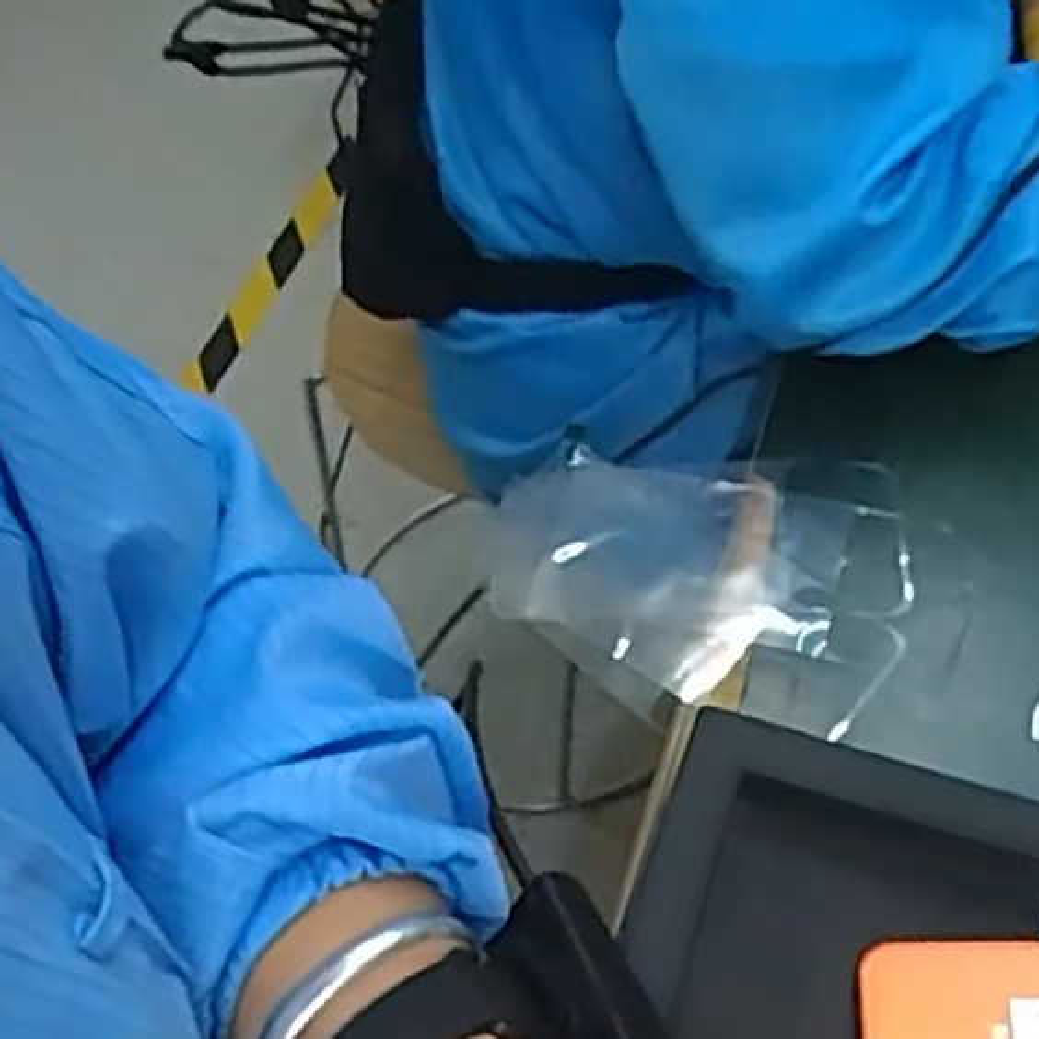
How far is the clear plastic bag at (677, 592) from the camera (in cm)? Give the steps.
Edge pixels: (490, 570), (915, 600)
True size ≈ 16.2 cm
Size in the image = √((915 − 490)² + (600 − 570)²) = 426 px
Focal length ≈ 1350 px
Distance from the camera = focal length × true size ÷ size in the image = 1350 × 16.2 ÷ 426 = 51.3 cm
